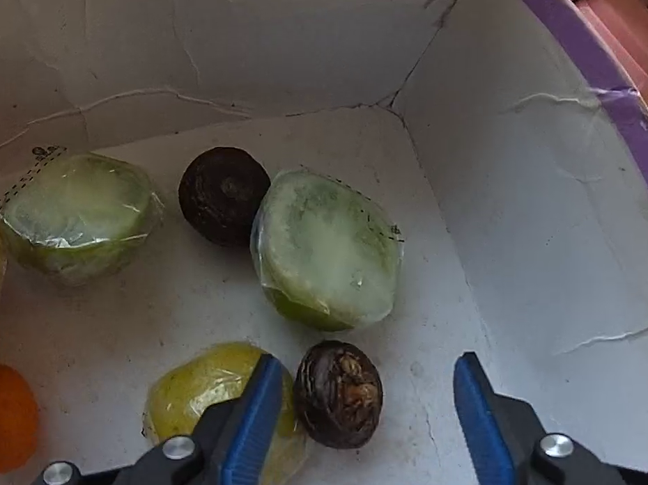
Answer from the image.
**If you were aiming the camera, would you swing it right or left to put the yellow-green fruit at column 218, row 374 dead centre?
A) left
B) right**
A

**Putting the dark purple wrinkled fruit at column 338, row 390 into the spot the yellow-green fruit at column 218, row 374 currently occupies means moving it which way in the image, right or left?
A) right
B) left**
B

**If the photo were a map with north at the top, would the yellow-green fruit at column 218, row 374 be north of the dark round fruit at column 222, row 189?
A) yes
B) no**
B

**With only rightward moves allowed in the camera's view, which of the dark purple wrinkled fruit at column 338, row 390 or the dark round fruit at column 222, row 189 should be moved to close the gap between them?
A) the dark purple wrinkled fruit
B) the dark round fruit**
B

